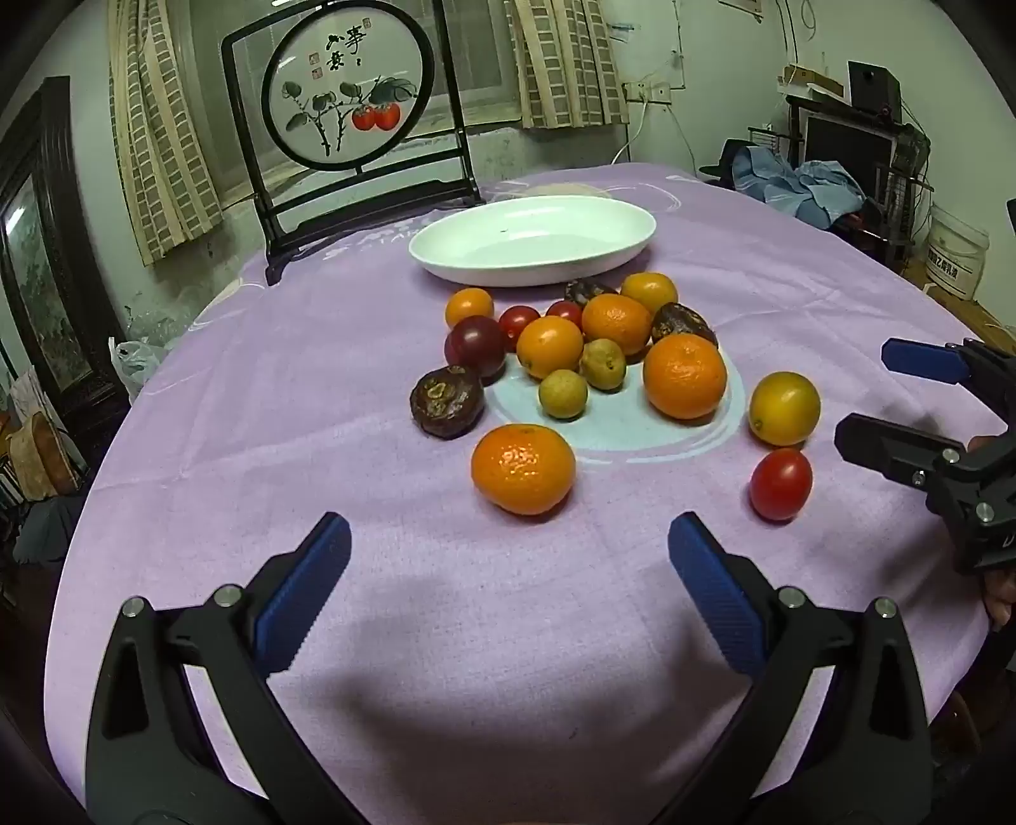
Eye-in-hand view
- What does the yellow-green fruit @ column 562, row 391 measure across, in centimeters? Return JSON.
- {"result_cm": 2.5}
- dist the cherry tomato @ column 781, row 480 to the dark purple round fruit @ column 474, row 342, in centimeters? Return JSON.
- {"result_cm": 17.5}
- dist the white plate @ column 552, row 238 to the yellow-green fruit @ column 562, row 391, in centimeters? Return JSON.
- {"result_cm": 28.4}
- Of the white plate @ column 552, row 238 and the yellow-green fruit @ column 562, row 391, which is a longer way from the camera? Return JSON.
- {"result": "white plate"}
